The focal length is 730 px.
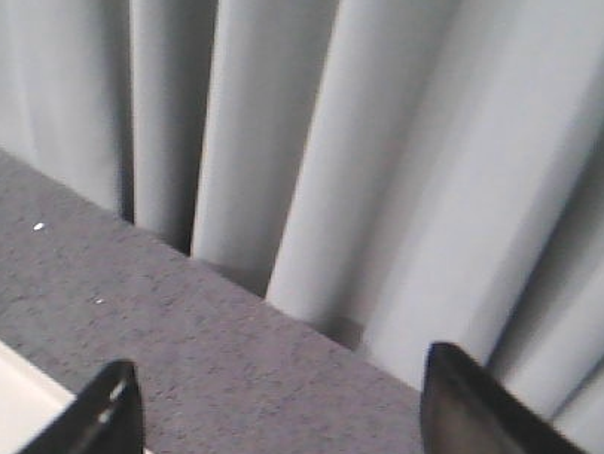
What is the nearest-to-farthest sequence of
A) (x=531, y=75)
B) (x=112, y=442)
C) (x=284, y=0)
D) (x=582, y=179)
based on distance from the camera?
(x=112, y=442), (x=531, y=75), (x=582, y=179), (x=284, y=0)

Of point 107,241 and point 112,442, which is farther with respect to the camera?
point 107,241

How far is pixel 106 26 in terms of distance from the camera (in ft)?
1.92

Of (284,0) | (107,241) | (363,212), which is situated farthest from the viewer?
(107,241)

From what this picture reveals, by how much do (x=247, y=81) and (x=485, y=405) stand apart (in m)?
0.48

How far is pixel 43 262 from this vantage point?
62.4cm

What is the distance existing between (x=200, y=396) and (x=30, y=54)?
32.5 cm

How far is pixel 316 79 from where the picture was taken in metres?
0.54

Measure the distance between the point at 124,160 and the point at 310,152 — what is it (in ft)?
0.72

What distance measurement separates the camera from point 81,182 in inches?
27.12

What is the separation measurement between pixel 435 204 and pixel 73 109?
32.6 cm

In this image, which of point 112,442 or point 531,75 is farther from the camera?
point 531,75

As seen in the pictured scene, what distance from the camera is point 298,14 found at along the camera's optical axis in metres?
0.52

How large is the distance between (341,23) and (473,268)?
0.19 m

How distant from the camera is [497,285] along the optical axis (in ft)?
1.65

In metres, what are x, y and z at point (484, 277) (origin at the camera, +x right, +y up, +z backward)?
(0.123, -0.034, -0.504)

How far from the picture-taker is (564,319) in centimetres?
49.6

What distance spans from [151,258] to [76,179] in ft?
0.37

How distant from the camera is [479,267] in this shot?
1.648 feet

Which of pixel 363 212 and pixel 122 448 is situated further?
pixel 363 212

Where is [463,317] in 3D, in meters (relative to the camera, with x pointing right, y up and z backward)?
(0.116, -0.065, -0.535)

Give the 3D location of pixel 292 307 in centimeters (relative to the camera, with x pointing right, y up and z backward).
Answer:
(-0.8, -6.9, -63.3)

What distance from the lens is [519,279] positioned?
1.644 feet
